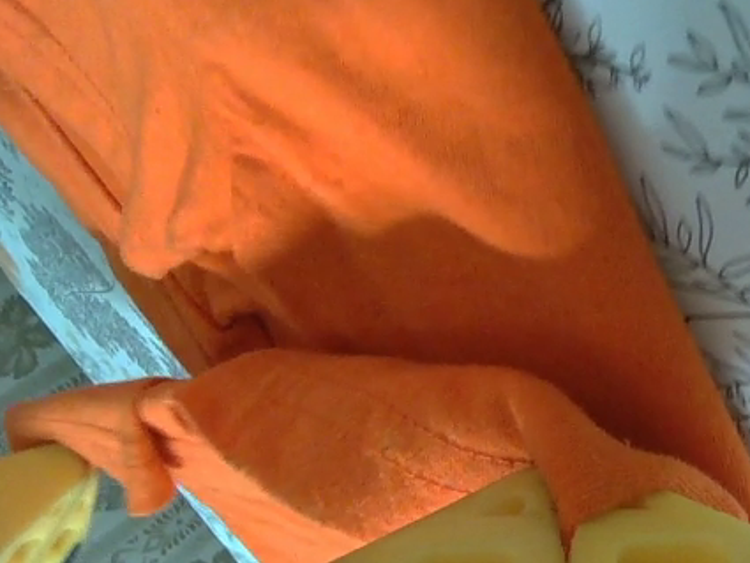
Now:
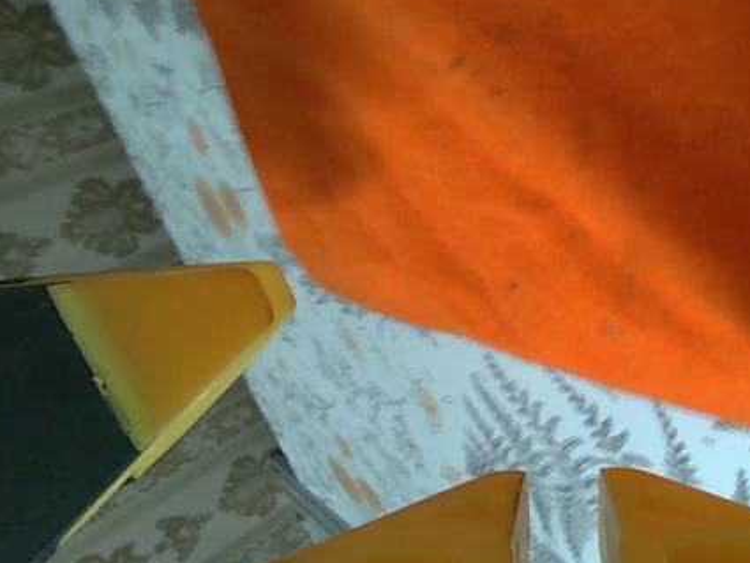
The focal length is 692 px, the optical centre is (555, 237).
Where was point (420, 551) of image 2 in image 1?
on the gripper
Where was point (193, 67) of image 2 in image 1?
hidden
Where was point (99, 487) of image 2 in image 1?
moved
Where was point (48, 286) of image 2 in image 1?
moved
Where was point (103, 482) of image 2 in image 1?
moved
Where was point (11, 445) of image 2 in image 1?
out of view
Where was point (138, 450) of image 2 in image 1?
moved
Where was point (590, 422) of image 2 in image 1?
out of view
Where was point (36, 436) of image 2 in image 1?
out of view
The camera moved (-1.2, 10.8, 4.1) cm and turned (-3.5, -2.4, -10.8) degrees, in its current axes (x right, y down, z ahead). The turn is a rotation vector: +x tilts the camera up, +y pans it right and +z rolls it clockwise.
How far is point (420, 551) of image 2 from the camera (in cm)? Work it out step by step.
Same point in image 1: it moves with the camera, so can't triangulate
Depth by eye: about 7.0 cm
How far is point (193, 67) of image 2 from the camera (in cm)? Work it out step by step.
Same point in image 1: hidden, so can't triangulate
Depth by eye: about 30.8 cm
